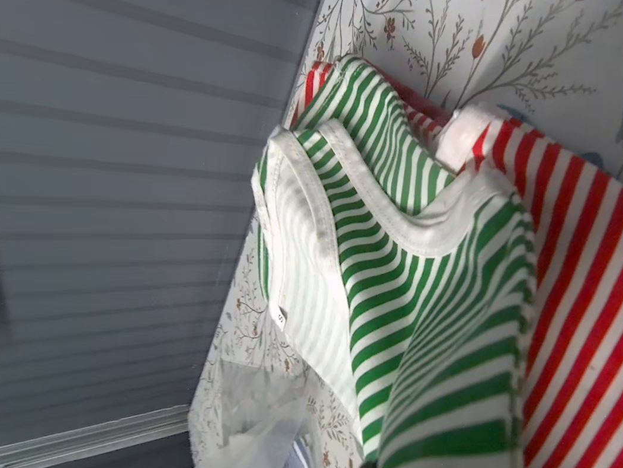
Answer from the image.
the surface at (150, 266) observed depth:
64 centimetres.
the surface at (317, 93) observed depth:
27 centimetres.
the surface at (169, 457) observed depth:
97 centimetres.
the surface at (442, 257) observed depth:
16 centimetres.
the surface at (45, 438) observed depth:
92 centimetres.
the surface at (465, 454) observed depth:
7 centimetres.
